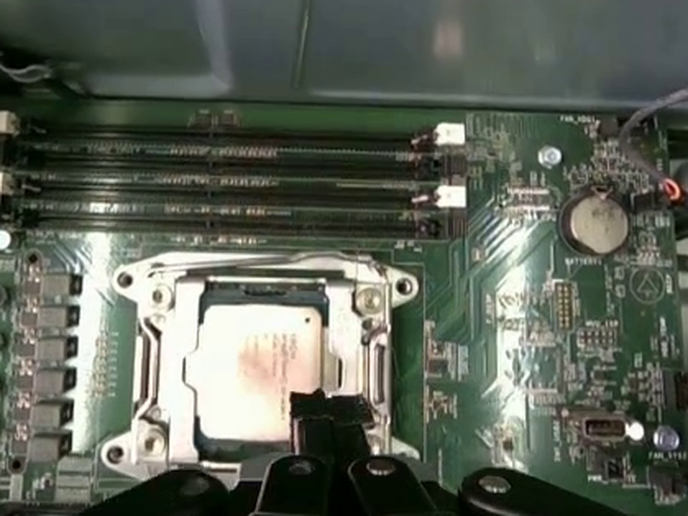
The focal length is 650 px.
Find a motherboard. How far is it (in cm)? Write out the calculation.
Position in the image: (86, 293)
Edge pixels: (220, 103), (230, 475)
Size in the image = √((230 − 220)² + (475 − 103)²) = 372 px
True size ≈ 12.3 cm
Depth = focal length × true size / size in the image = 650 × 12.3 / 372 = 21.5 cm
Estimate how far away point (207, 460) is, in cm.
20.7
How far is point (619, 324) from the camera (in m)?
0.221
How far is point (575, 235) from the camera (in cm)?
21.9
